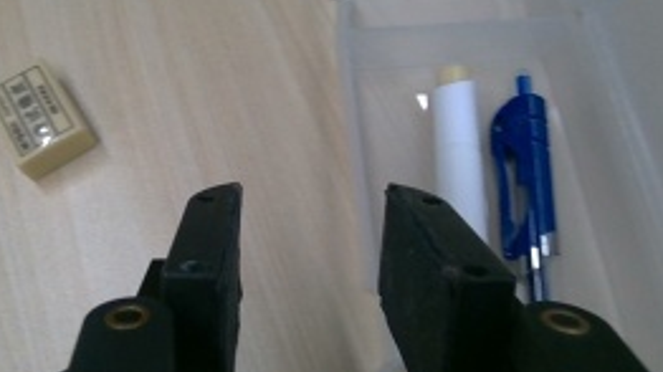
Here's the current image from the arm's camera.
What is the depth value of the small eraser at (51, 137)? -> about 16.3 cm
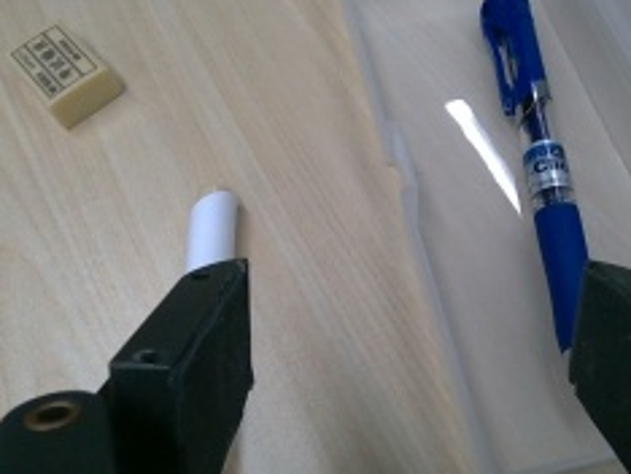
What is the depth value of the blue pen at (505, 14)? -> about 18.6 cm
